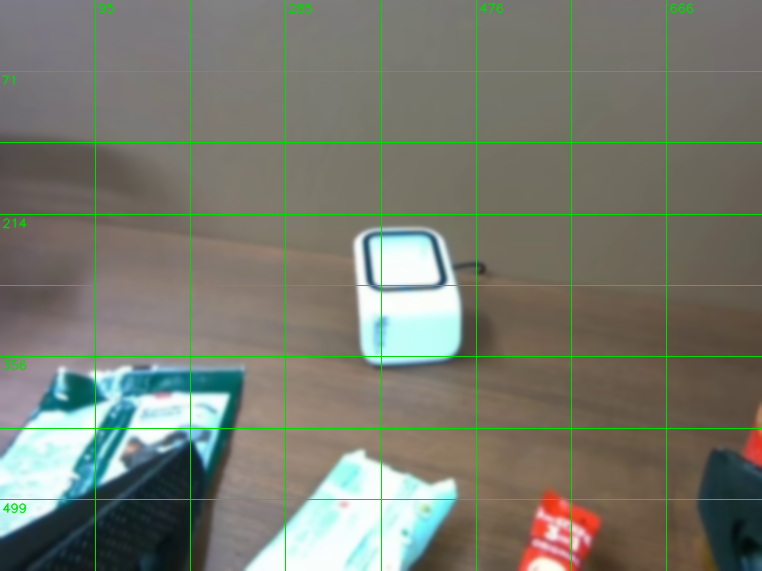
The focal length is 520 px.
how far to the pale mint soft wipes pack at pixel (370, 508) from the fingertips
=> Approx. 205 mm.
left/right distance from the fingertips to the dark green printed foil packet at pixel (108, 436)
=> 227 mm to the left.
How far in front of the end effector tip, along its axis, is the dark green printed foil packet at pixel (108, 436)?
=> Approx. 190 mm.
